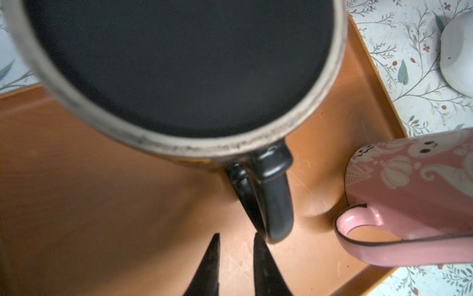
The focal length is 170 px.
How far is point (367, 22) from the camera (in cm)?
21.5
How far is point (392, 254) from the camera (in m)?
0.11
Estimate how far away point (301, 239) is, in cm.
16.0
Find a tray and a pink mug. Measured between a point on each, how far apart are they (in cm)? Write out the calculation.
Tray: pixel (112, 217), depth ≈ 13.5 cm
Pink mug: pixel (409, 178), depth ≈ 12.0 cm
Difference across the image ≈ 22.9 cm
Depth difference = 13.5 − 12.0 = 1.5 cm
Total distance = √(difference across the image² + depth difference²) = √(22.9² + 1.5²) = 22.9 cm
